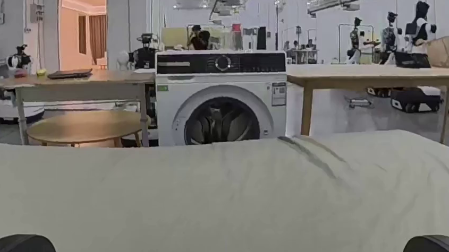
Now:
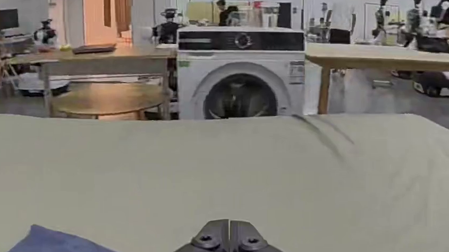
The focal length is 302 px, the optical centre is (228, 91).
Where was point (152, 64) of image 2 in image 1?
[130, 89]
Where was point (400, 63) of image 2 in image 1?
[381, 80]
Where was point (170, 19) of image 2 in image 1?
[146, 45]
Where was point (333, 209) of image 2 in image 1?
[336, 233]
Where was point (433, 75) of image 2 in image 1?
[412, 90]
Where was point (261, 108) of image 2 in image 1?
[242, 132]
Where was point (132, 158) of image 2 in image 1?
[113, 188]
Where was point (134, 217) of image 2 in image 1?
out of view
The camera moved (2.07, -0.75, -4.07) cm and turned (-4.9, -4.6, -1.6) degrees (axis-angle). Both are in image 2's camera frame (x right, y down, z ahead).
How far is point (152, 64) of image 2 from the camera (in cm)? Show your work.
Match in image 1: (130, 89)
Lens distortion: small
Corrected for the turn = (130, 89) rotated by (4.9, 4.6, 1.6) degrees = (156, 61)
Disparity in x = 156 - 152 = 4 px, too small to triangulate
Estimated depth ~ 152.3 cm
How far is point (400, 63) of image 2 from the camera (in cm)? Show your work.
Match in image 1: (381, 80)
Lens distortion: too large to triangulate
Estimated depth ~ 133.0 cm
